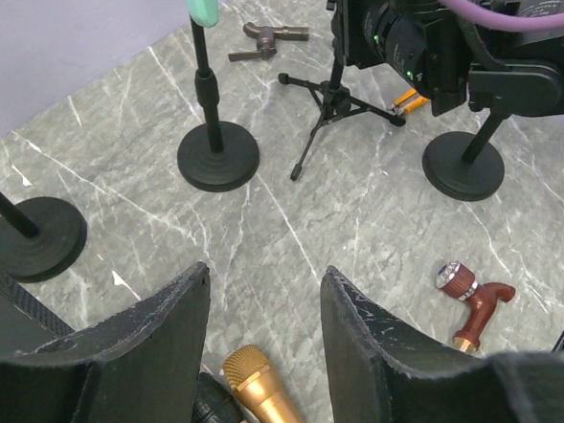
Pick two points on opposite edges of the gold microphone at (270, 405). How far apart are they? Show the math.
Physical size ≈ 3.8 cm
Opposite edges: (254, 415), (288, 395)
Size in pixels = sqrt((288 - 254)^2 + (415 - 395)^2) = 39 px
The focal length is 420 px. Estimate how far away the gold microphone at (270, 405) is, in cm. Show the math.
Depth = focal length * physical size / size in pixels = 420 * 3.8 / 39 = 40.9 cm
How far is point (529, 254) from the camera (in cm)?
51.5
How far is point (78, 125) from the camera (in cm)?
58.2
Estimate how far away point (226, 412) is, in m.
0.382
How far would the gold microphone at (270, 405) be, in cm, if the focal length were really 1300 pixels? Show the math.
Depth = focal length * physical size / size in pixels = 1300 * 3.8 / 39 = 126.7 cm
